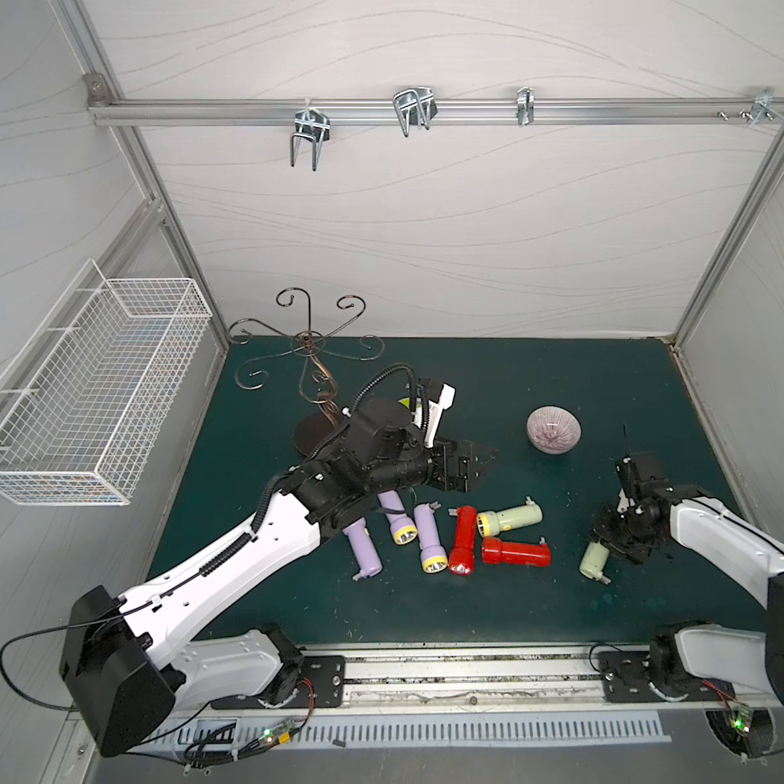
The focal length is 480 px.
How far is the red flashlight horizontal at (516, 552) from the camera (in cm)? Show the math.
Edges: (483, 548), (548, 557)
True span ≈ 11.6 cm
Span in the image = sqrt((548 - 483)^2 + (557 - 548)^2) = 66 px
Depth = focal length * true span / span in the image = 480 * 11.6 / 66 = 84.4 cm
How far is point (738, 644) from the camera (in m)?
0.537
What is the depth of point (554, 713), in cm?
72.6
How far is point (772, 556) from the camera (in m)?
0.494
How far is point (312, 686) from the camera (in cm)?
73.8
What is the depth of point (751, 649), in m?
0.516
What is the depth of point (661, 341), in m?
1.262
